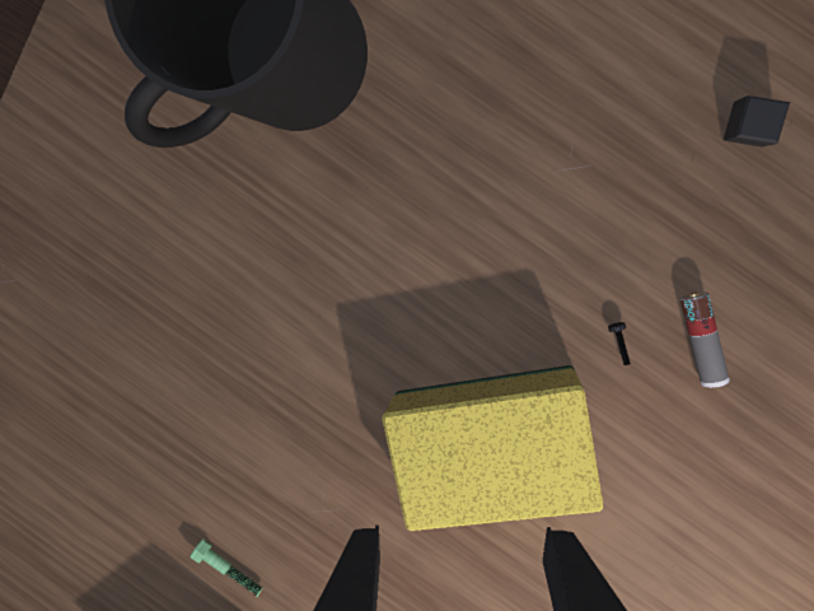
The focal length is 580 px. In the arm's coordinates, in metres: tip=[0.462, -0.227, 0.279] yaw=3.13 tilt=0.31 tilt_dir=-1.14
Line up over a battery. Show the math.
Battery: pixel (705, 339)
Where the gripper would land: (484, 335)
Offset right in the image ≈ 0.116 m
Offset up in the image ≈ 0.005 m
Image right, in the arm's axes = (cos(yaw), sin(yaw)) = (cos(3.13), sin(3.13)) = (-1.000, 0.012)
Image up, in the arm's axes = (-sin(yaw), cos(yaw)) = (-0.012, -1.000)
Move = offset right * image right + offset up * image up = 0.116 * (-1.000, 0.012) + 0.005 * (-0.012, -1.000) = (-0.116, -0.004) m
New position = tip + move = (0.462, -0.227) + (-0.116, -0.004) = (0.346, -0.231) m
Distance to move = sqrt((-0.116)^2 + (-0.004)^2) = 0.116 m
Lined up before the move (within 0.02 m)? 0.116 >= 0.02, so no
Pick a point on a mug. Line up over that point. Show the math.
Mug: pixel (235, 51)
Where the gripper would land: (484, 335)
Offset right in the image ≈ -0.144 m
Offset up in the image ≈ 0.161 m
Image right, in the arm's axes = (cos(yaw), sin(yaw)) = (cos(3.13), sin(3.13)) = (-1.000, 0.012)
Image up, in the arm's axes = (-sin(yaw), cos(yaw)) = (-0.012, -1.000)
Move = offset right * image right + offset up * image up = -0.144 * (-1.000, 0.012) + 0.161 * (-0.012, -1.000) = (0.142, -0.163) m
New position = tip + move = (0.462, -0.227) + (0.142, -0.163) = (0.604, -0.390) m
Distance to move = sqrt(0.142^2 + (-0.163)^2) = 0.216 m
Lined up before the move (within 0.02 m)? 0.216 >= 0.02, so no
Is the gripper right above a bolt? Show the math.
Bolt: pixel (620, 340)
Where the gripper would land: (484, 335)
Offset right in the image ≈ 0.075 m
Offset up in the image ≈ 0.001 m
Image right, in the arm's axes = (cos(yaw), sin(yaw)) = (cos(3.13), sin(3.13)) = (-1.000, 0.012)
Image up, in the arm's axes = (-sin(yaw), cos(yaw)) = (-0.012, -1.000)
Move = offset right * image right + offset up * image up = 0.075 * (-1.000, 0.012) + 0.001 * (-0.012, -1.000) = (-0.075, 0.000) m
New position = tip + move = (0.462, -0.227) + (-0.075, 0.000) = (0.387, -0.227) m
Distance to move = sqrt((-0.075)^2 + 0.000^2) = 0.075 m
Lined up (within 0.02 m)? 0.075 >= 0.02, so no
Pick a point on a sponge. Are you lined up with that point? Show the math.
Sponge: pixel (492, 449)
Where the gripper would land: (484, 335)
Offset right in the image ≈ 0.007 m
Offset up in the image ≈ -0.053 m
Image right, in the arm's axes = (cos(yaw), sin(yaw)) = (cos(3.13), sin(3.13)) = (-1.000, 0.012)
Image up, in the arm's axes = (-sin(yaw), cos(yaw)) = (-0.012, -1.000)
Move = offset right * image right + offset up * image up = 0.007 * (-1.000, 0.012) + (-0.053) * (-0.012, -1.000) = (-0.006, 0.053) m
New position = tip + move = (0.462, -0.227) + (-0.006, 0.053) = (0.456, -0.174) m
Distance to move = sqrt((-0.006)^2 + 0.053^2) = 0.053 m
Lined up (within 0.02 m)? 0.053 >= 0.02, so no
